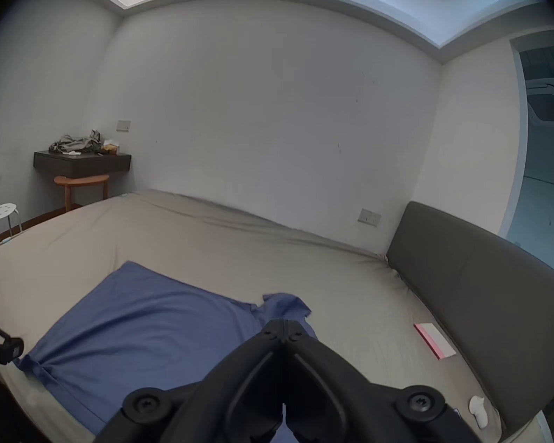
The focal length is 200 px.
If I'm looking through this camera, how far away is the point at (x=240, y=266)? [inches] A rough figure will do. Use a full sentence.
The estimated depth of the point at (x=240, y=266) from the camera is 30 inches.
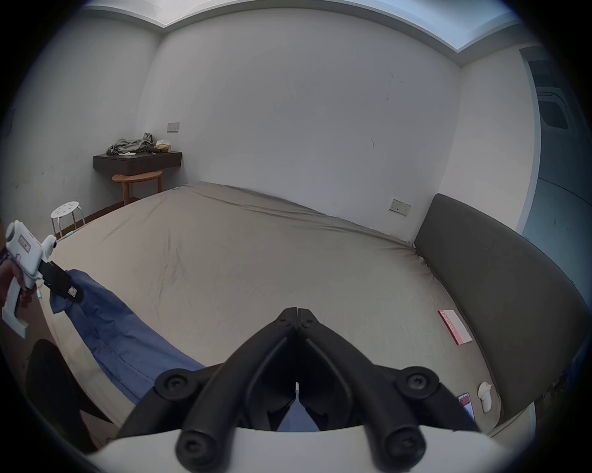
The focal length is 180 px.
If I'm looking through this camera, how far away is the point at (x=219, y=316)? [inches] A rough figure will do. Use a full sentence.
The estimated depth of the point at (x=219, y=316) from the camera is 16 inches.
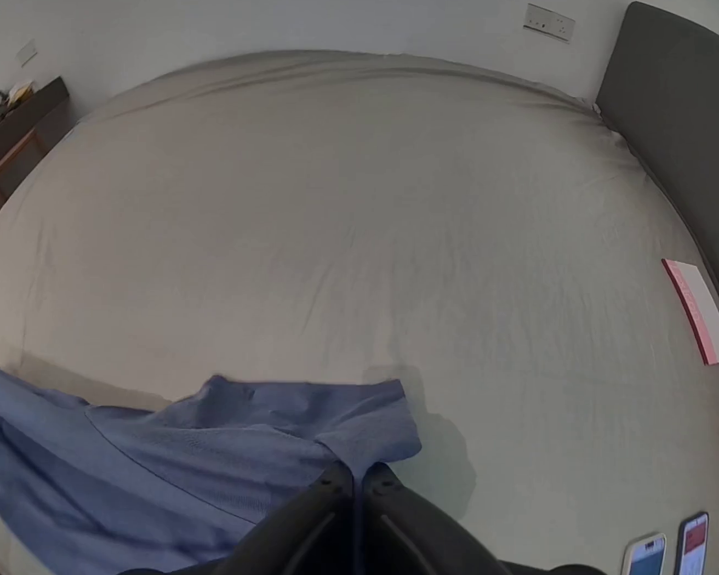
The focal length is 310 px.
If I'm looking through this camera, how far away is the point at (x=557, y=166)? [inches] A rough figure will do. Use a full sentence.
The estimated depth of the point at (x=557, y=166) from the camera is 20 inches.
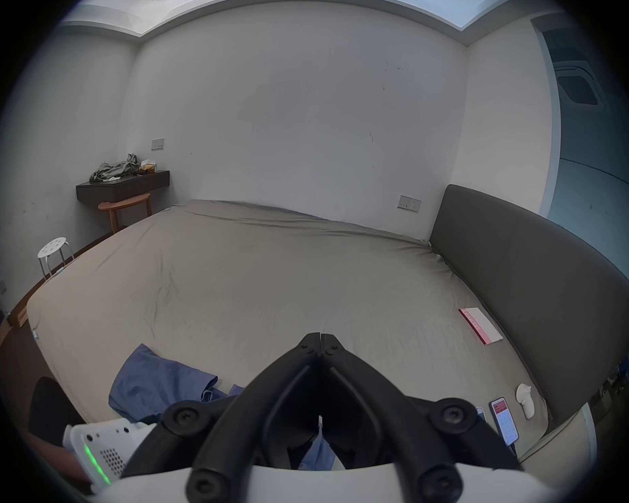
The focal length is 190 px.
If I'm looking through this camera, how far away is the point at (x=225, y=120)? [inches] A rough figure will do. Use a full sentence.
The estimated depth of the point at (x=225, y=120) from the camera is 45 inches.
